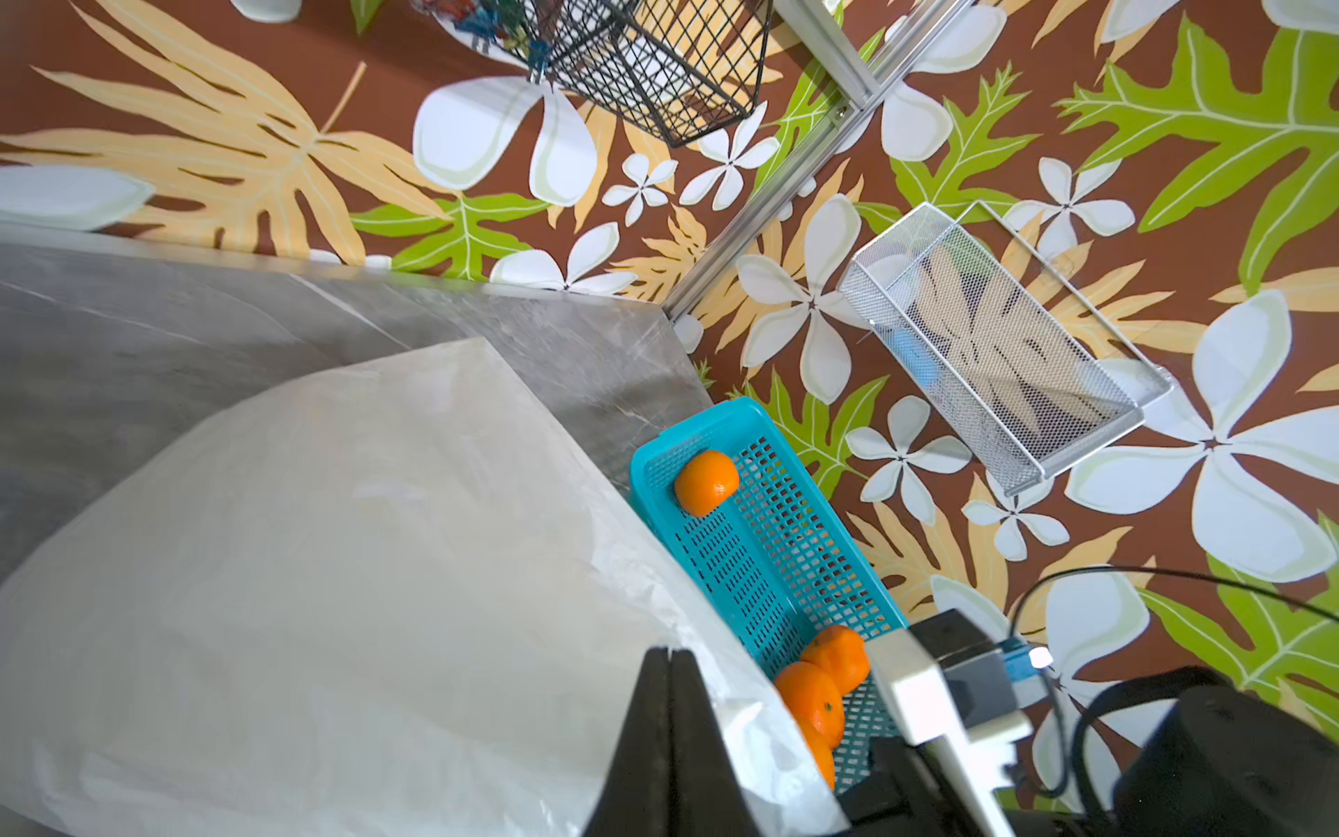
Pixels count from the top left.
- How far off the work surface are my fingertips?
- 281 mm
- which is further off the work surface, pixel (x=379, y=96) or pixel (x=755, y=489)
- pixel (x=379, y=96)
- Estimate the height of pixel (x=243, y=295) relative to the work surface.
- 0 mm
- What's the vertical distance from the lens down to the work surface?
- 363 mm
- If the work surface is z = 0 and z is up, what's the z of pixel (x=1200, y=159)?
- 531 mm
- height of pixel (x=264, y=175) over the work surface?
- 58 mm
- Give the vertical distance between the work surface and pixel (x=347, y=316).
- 0 mm
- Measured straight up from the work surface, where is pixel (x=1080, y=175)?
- 470 mm
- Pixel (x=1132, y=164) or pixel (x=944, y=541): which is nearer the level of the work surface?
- pixel (x=944, y=541)
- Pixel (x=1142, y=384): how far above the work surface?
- 398 mm
